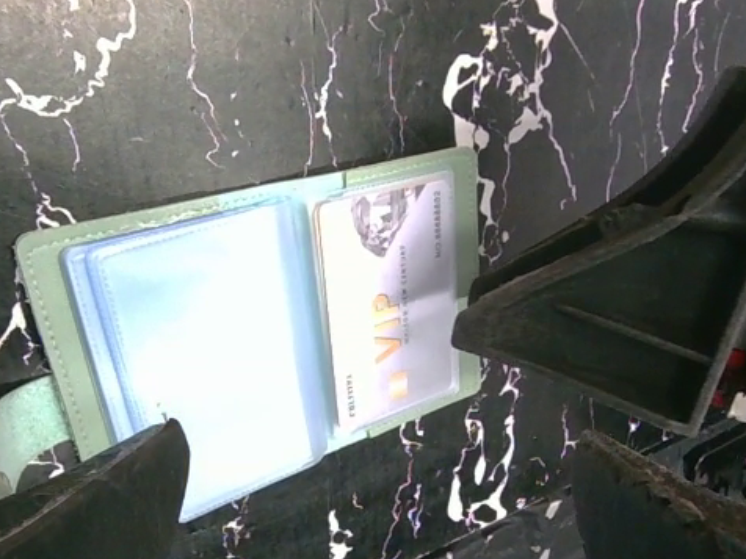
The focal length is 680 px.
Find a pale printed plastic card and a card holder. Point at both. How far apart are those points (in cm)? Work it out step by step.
Pale printed plastic card: at (384, 230), depth ≈ 23.8 cm
Card holder: at (246, 309), depth ≈ 21.3 cm
Difference across the image ≈ 5.2 cm
Depth difference = 23.8 − 21.3 = 2.5 cm
Straight-line distance = √(difference across the image² + depth difference²) = √(5.2² + 2.5²) = 5.8 cm
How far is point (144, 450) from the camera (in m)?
0.123
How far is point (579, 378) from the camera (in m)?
0.218
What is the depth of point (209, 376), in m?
0.211
